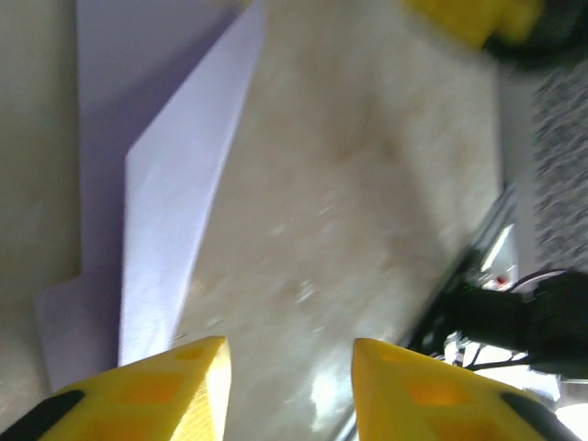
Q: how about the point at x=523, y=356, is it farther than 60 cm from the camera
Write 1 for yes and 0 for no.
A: 0
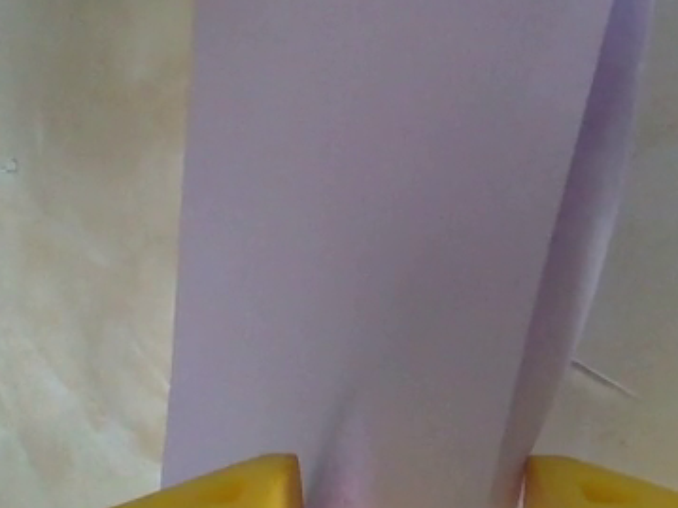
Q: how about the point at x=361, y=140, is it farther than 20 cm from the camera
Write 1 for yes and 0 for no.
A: 0
